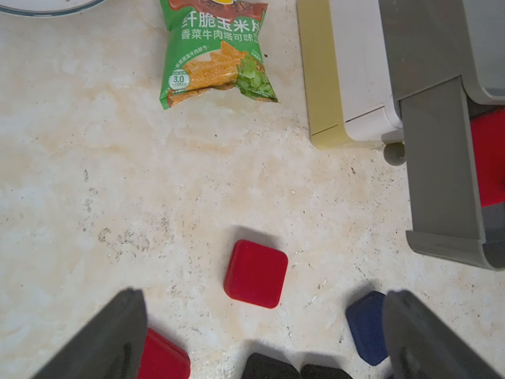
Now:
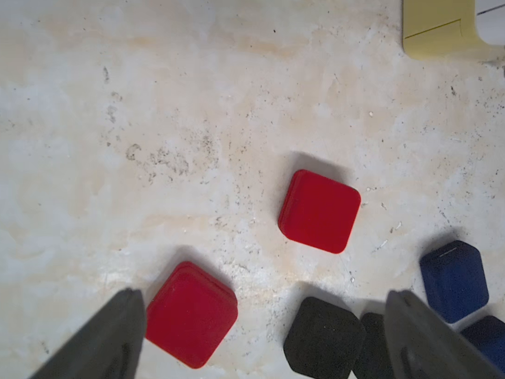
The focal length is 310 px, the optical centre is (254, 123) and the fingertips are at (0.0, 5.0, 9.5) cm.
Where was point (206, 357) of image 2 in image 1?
out of view
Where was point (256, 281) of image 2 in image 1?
[207, 342]
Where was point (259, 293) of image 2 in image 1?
[210, 354]
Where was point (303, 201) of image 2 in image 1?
[243, 266]
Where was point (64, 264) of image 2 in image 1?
[38, 339]
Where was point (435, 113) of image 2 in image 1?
[341, 188]
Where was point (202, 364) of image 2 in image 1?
out of view
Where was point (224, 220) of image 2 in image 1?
[179, 288]
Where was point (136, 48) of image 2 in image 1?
[110, 154]
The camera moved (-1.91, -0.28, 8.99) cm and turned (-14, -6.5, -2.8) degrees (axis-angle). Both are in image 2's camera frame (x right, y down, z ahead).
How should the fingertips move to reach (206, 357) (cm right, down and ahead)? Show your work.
Match in image 1: out of view, so can't triangulate
Depth: about 23.5 cm
Right of the camera: about -3.7 cm
Down from the camera: about 16.6 cm
From the fingertips = (right, down, depth) - fingertips = (-3.7, 16.6, 23.5) - (0.0, 5.0, 9.5) = (-3.7, 11.6, 14.0) cm
Between the fingers? no
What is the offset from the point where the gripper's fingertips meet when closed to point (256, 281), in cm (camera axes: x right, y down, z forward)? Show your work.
Match in image 1: (207, 342)
Lens distortion: small, but non-square pixels can throw off triangulation
Depth: about 26.5 cm
Right of the camera: about 0.1 cm
Down from the camera: about 12.6 cm
From the fingertips = (right, down, depth) - fingertips = (0.1, 12.6, 26.5) - (0.0, 5.0, 9.5) = (0.1, 7.6, 17.0) cm
Between the fingers? no
